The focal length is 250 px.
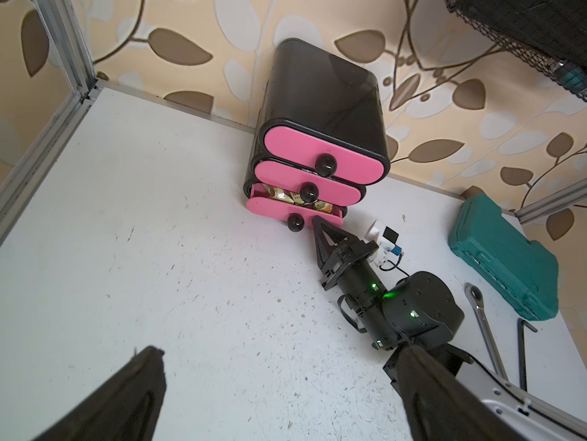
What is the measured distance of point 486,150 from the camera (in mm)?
597

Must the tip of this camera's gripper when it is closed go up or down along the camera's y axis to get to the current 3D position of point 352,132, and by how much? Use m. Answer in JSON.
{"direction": "up", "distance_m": 0.163}

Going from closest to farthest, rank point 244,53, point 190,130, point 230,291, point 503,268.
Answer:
point 230,291
point 244,53
point 190,130
point 503,268

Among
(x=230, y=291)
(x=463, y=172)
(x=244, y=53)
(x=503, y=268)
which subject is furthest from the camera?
(x=463, y=172)

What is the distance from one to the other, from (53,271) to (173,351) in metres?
0.183

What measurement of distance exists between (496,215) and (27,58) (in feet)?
3.148

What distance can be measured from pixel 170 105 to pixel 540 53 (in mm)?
571

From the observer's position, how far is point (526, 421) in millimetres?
239

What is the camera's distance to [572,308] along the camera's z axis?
25.91 inches

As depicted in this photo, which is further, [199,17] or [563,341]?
[563,341]

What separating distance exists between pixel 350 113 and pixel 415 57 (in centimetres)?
19.4

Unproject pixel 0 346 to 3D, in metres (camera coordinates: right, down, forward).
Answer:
(-0.327, 0.131, 0.261)

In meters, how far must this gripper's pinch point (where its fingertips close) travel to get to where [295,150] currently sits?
0.282

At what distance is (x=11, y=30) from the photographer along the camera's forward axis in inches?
12.83

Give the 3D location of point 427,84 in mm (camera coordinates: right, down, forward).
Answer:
(254, -242, 476)

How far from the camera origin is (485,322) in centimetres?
51.6

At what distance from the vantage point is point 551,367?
53.4 centimetres

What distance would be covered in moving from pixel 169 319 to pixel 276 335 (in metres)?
0.153

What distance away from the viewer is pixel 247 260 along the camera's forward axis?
403 millimetres

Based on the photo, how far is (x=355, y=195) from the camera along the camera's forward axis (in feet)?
1.326

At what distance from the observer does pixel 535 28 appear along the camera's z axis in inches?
9.97

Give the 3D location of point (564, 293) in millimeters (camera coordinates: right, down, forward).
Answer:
(715, 179, 678)

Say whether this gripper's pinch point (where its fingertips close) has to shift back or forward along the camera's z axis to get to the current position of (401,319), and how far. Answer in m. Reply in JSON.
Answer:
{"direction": "forward", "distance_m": 0.220}

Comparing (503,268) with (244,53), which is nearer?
(244,53)

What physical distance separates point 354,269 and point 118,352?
330mm

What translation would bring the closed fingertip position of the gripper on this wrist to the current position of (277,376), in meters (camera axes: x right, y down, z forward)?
(-0.019, 0.155, 0.250)

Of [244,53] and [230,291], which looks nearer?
[230,291]
